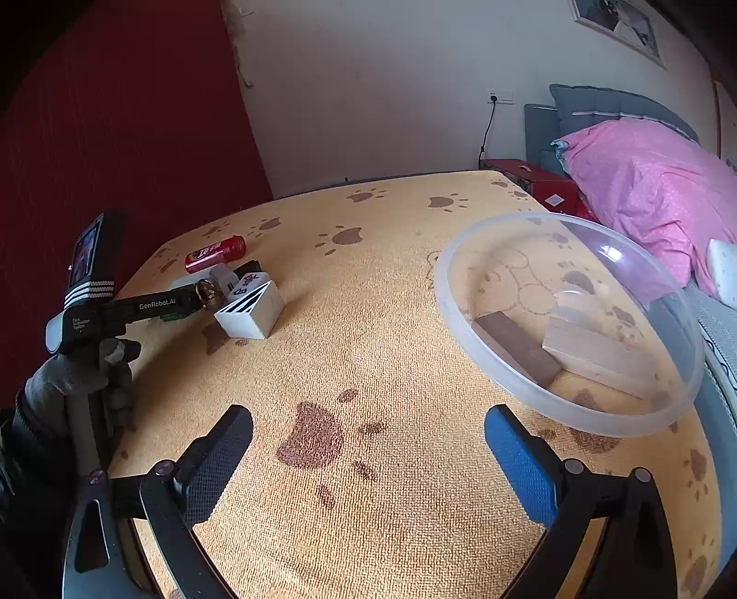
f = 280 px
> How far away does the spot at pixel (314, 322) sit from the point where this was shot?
~22.5 cm
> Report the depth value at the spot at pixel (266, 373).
~19.5 cm
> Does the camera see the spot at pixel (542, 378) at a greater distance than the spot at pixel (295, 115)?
no
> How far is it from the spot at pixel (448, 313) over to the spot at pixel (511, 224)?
~14.8 cm
